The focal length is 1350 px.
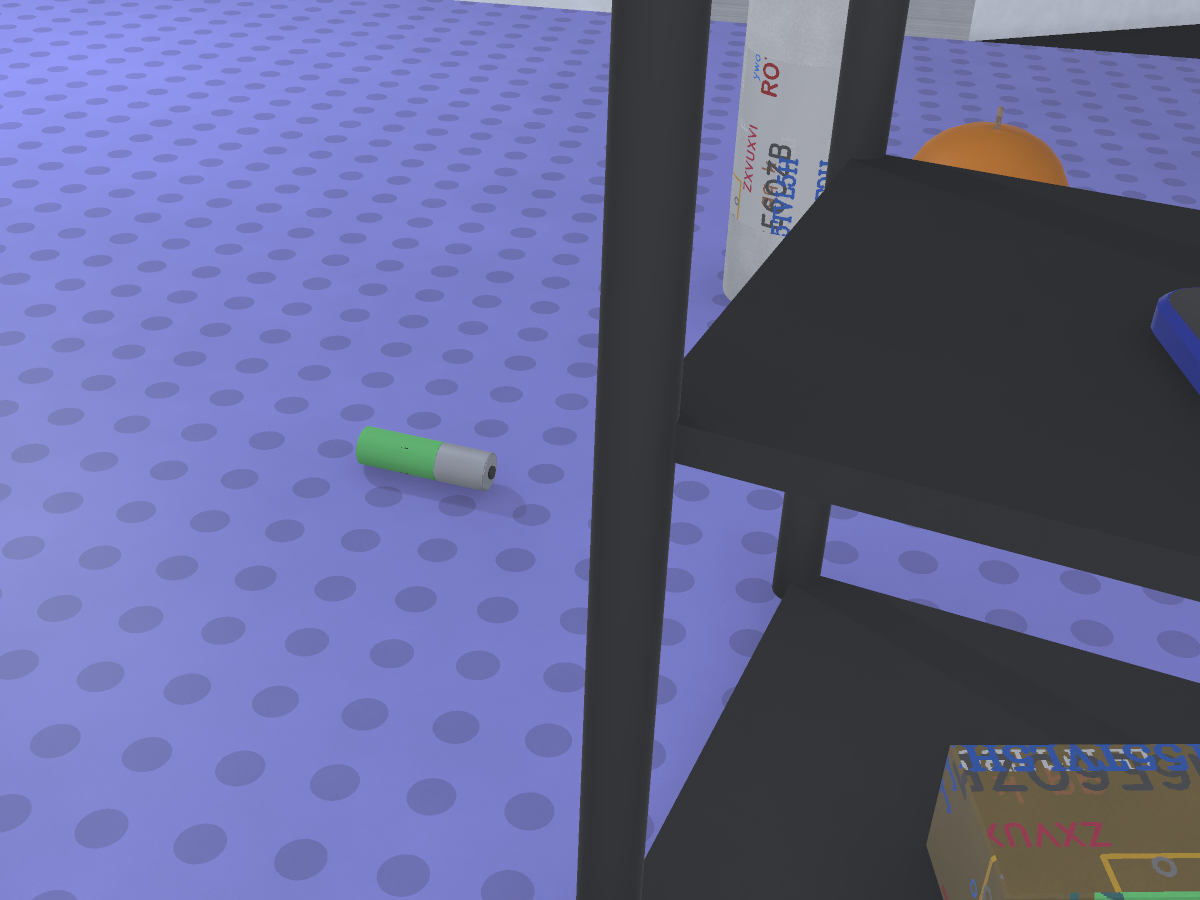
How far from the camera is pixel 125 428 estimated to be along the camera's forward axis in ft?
1.69

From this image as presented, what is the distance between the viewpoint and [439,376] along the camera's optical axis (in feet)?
1.83

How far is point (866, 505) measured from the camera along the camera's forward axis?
23.3 cm

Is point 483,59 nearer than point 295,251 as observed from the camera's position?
No

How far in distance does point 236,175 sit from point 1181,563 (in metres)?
0.62

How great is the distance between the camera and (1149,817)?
0.31m

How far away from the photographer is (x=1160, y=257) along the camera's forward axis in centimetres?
31.1

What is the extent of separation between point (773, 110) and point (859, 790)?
1.024ft

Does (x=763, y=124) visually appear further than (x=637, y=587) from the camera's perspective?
Yes

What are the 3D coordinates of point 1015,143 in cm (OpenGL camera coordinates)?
(18.9, 13.9, -61.4)

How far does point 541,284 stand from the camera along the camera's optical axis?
2.082ft

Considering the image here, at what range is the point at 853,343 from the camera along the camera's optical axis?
0.27 metres

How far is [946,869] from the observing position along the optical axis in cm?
32.7

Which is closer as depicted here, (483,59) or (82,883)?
(82,883)

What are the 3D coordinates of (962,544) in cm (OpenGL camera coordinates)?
(12.6, -3.3, -47.0)

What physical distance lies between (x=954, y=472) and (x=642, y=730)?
8.8cm

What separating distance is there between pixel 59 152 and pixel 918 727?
1.954 ft
